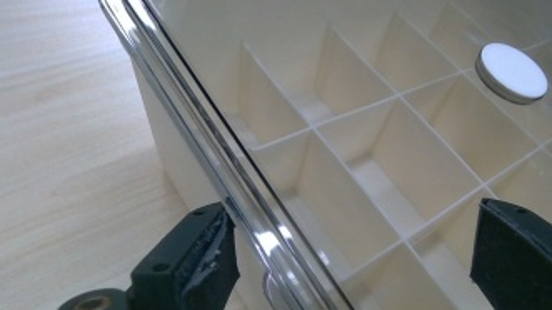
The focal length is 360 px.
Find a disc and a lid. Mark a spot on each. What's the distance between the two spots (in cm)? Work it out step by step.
Disc: pixel (512, 72), depth ≈ 23.7 cm
Lid: pixel (242, 207), depth ≈ 9.8 cm
Offset in the image plane ≈ 17.1 cm
Depth offset = 23.7 − 9.8 = 13.9 cm
Straight-line distance = √(offset in the image plane² + depth offset²) = √(17.1² + 13.9²) = 22.0 cm
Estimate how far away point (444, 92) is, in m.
0.223
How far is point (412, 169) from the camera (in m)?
0.200
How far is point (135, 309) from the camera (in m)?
0.066
